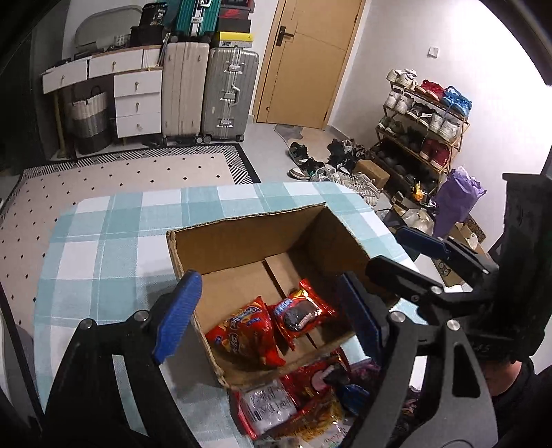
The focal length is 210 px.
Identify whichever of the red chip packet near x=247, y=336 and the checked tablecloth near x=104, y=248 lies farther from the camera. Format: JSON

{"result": "checked tablecloth"}

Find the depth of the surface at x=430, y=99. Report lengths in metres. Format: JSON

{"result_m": 1.21}

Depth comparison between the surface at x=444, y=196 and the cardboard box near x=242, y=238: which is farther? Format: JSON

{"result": "surface at x=444, y=196"}

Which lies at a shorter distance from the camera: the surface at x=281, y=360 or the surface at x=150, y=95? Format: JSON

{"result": "surface at x=281, y=360"}

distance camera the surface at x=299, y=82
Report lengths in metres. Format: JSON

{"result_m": 2.33}

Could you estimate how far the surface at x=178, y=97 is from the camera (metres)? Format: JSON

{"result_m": 1.46}

